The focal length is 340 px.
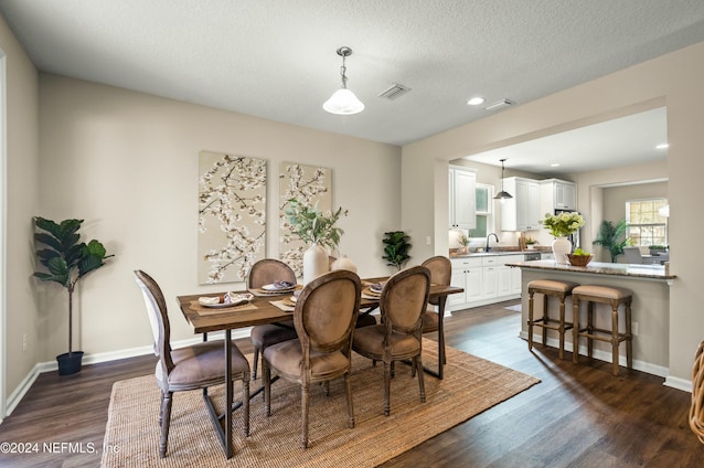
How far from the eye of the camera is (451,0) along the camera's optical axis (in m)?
2.19

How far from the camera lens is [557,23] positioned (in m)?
2.42

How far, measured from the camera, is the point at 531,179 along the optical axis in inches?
298

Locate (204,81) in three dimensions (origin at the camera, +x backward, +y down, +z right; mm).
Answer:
(-3291, -1477, -1424)

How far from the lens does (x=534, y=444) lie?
204cm

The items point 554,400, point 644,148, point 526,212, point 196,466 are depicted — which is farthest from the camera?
point 526,212

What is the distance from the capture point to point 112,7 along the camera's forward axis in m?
2.25

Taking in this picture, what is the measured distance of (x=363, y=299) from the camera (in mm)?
2426

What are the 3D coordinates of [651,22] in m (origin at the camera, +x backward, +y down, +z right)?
(-2.40, -1.49, 2.11)

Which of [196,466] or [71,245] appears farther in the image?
[71,245]

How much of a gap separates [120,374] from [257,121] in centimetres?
307

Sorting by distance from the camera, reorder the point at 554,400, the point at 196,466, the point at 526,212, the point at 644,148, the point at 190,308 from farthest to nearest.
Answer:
the point at 526,212, the point at 644,148, the point at 554,400, the point at 190,308, the point at 196,466

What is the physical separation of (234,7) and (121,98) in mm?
1981

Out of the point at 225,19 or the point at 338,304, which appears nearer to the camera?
the point at 338,304

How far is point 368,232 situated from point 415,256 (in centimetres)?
87

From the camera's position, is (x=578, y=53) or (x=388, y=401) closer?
(x=388, y=401)

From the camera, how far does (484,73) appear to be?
3.15 metres

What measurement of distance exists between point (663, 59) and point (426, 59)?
1949mm

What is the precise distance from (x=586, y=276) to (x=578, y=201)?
17.4ft

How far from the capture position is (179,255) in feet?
12.4

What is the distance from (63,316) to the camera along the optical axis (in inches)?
126

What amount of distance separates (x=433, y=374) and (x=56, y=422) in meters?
2.79

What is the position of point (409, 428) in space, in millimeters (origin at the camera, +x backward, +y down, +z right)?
(-2186, 1250, 372)
